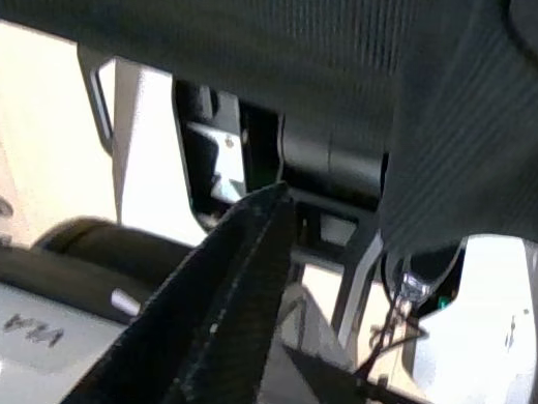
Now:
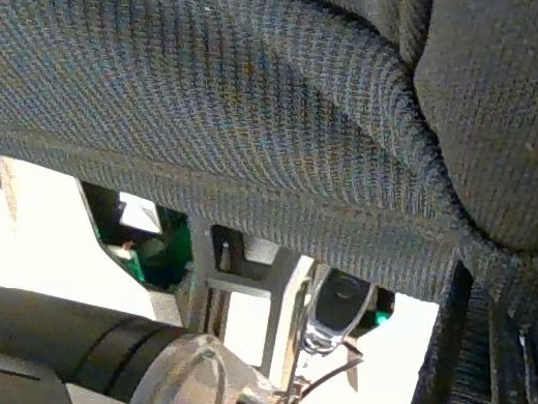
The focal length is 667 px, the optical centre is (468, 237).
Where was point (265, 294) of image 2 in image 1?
[338, 270]
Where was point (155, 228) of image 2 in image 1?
[243, 203]
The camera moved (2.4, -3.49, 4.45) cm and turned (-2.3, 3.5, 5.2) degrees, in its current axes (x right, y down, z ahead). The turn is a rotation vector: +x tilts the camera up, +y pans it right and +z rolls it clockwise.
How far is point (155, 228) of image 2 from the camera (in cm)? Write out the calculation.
Same point in image 1: (243, 203)
Lens distortion: small
With the camera's turn undone = (243, 203) rotated by (2.3, -3.5, -5.2) degrees = (193, 198)
Shift in x = 193 - 155 = 38 px
Pixels from centre = 193 - 468 = -275 px
Depth = (focal length · move right - pixels from centre · move ahead) / shift = (667 · 2.4 - (-275) · 4.45) / 38 = (1600.8 - (-1223.75)) / 38 = 2824.55 / 38 = 74.3 cm
